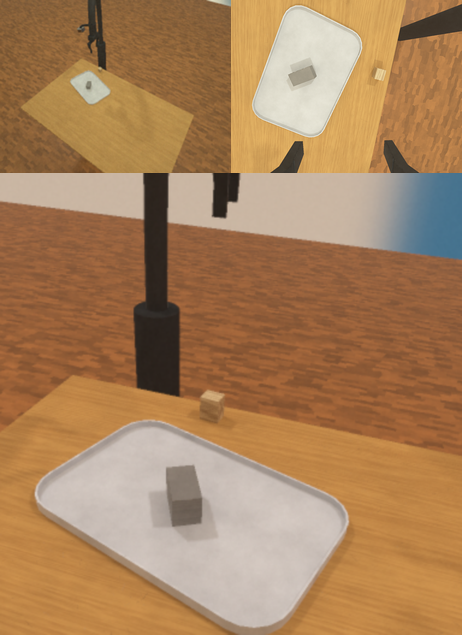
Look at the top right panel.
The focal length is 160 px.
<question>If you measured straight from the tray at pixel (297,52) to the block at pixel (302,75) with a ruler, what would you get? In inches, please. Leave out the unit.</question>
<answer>2.6</answer>
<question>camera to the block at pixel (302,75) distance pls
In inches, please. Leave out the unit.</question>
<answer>14.5</answer>
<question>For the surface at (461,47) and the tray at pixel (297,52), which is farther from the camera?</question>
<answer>surface at (461,47)</answer>
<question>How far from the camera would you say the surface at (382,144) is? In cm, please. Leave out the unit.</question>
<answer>131.5</answer>
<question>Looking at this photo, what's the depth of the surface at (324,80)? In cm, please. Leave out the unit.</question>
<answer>40.9</answer>
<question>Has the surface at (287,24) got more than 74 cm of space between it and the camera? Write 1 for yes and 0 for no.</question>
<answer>0</answer>
